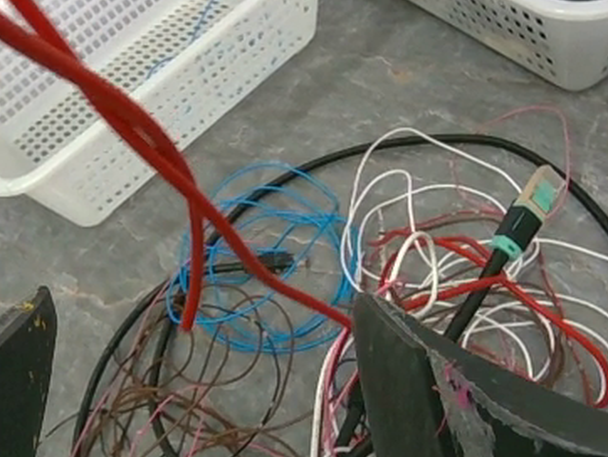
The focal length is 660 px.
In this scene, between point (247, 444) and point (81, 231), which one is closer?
point (247, 444)

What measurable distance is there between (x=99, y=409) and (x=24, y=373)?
335mm

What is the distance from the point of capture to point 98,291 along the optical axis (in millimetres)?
490

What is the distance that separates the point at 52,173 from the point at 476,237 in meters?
0.28

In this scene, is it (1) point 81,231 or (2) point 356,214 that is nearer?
(2) point 356,214

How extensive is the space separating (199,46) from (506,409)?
0.42 metres

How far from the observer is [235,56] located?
520 millimetres

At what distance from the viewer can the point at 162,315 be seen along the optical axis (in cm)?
46.0

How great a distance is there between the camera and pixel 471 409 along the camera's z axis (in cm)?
8.9

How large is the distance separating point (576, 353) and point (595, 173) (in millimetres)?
130

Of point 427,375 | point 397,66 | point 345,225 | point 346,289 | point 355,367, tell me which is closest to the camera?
point 427,375

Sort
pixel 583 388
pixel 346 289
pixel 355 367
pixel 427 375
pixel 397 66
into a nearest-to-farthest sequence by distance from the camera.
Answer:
pixel 427 375
pixel 583 388
pixel 355 367
pixel 346 289
pixel 397 66

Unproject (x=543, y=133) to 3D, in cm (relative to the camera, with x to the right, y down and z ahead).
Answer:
(16.4, -6.6, 48.1)

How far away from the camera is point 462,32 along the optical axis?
1.846ft

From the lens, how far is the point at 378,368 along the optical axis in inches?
5.26

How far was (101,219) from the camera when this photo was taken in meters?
0.52

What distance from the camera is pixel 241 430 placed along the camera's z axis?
1.302 feet

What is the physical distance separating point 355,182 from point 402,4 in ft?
0.69

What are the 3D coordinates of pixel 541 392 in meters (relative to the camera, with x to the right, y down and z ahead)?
(0.033, 0.023, 0.096)

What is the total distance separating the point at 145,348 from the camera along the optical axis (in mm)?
449

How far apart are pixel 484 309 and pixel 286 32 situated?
28.8 cm

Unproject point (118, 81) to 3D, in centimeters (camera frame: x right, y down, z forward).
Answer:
(-18.4, -14.6, 63.2)

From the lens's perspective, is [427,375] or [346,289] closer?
[427,375]
